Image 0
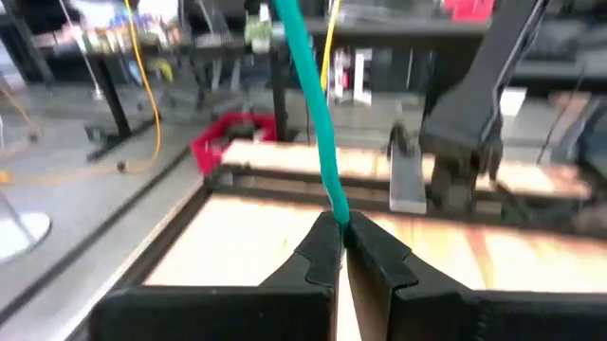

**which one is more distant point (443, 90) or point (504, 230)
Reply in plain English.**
Point (443, 90) is farther.

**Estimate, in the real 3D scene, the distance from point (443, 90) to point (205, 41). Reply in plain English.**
approx 1.44 meters

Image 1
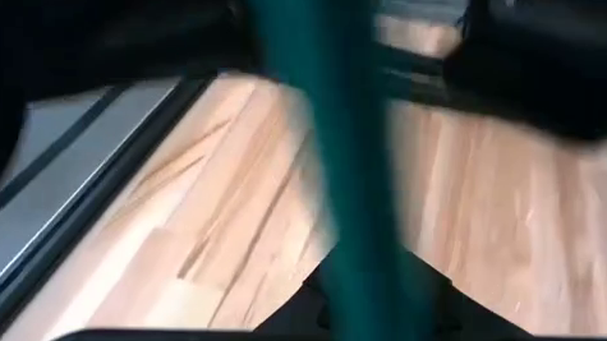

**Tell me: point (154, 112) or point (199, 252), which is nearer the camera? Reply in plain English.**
Point (199, 252) is closest.

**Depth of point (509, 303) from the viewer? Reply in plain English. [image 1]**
Estimated at 0.29 meters.

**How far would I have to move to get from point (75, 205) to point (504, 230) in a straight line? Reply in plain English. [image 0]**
Somewhere around 2.19 meters.

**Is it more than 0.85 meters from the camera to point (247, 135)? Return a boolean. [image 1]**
false

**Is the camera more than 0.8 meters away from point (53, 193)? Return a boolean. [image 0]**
true

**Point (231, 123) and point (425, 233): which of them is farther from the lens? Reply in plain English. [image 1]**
Point (231, 123), by depth.

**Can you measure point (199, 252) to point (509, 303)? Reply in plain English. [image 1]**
Close to 0.24 meters.

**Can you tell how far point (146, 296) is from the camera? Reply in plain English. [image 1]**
I'd say 0.32 meters.

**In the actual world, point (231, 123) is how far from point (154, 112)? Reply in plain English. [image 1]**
About 0.08 meters.

